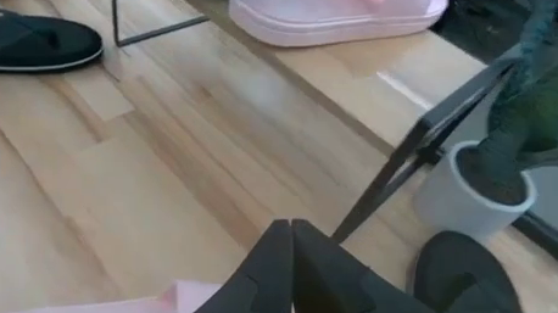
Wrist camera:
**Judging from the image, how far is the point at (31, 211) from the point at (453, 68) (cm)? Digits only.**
42.9

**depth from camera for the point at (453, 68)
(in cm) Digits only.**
40.6

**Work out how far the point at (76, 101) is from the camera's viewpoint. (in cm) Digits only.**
45.1

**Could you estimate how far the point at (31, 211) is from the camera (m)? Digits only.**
0.349

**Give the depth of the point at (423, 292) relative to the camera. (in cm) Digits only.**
36.6

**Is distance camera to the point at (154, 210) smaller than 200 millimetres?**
no

